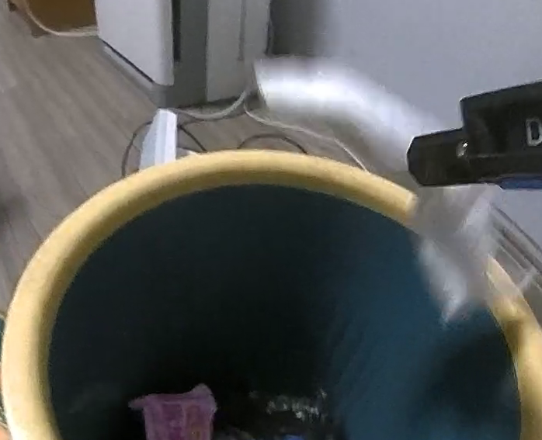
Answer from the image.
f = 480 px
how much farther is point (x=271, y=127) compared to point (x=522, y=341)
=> ~661mm
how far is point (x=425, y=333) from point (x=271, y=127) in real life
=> ~643mm
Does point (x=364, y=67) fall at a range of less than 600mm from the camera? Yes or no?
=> no
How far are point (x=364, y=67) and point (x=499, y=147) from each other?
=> ~778mm
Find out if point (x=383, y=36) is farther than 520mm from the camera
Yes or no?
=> yes
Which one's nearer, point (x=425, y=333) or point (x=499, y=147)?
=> point (x=499, y=147)
